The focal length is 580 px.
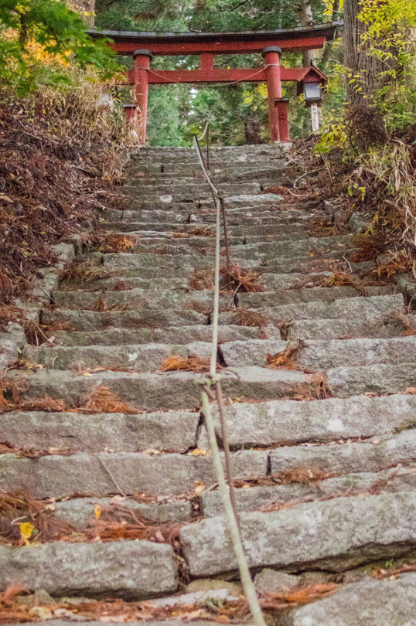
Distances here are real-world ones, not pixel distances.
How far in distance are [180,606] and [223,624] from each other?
180 mm

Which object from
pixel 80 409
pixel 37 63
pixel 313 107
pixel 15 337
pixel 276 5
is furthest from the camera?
pixel 276 5

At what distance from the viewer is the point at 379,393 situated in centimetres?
284

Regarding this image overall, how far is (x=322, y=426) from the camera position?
8.41ft

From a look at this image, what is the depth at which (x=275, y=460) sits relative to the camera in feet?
7.73

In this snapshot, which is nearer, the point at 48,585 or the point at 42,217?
the point at 48,585

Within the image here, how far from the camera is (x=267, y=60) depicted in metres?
10.3

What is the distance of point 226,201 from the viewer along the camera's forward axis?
5.76 metres

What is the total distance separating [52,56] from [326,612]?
6374 millimetres

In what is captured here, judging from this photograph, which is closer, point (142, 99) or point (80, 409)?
point (80, 409)

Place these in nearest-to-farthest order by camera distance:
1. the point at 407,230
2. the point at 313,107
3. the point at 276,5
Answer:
1. the point at 407,230
2. the point at 313,107
3. the point at 276,5

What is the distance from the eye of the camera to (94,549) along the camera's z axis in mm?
1902

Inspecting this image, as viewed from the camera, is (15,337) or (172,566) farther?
(15,337)

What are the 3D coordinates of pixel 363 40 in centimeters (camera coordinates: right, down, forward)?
(155, -272, 583)

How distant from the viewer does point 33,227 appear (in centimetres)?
418

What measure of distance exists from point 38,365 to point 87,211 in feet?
7.90

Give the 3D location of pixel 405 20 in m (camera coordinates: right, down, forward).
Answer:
(1.78, -2.64, 5.26)

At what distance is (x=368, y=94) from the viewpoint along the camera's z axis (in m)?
5.70

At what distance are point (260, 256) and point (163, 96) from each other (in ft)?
47.3

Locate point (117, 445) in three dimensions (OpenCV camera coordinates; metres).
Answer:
(-0.38, 0.57, 2.49)

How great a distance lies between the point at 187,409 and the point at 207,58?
9.65m

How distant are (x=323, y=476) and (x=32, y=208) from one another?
294 cm

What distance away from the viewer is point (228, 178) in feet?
21.5
